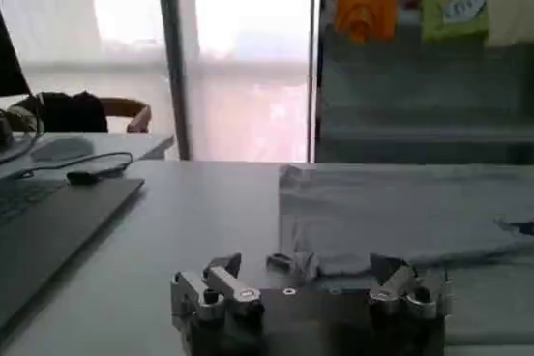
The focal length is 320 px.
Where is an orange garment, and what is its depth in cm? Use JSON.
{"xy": [365, 16], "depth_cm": 94.1}
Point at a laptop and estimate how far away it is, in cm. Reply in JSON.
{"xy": [40, 217], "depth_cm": 35.2}
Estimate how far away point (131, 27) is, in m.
1.59
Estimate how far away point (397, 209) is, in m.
0.40
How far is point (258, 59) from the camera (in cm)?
157.9
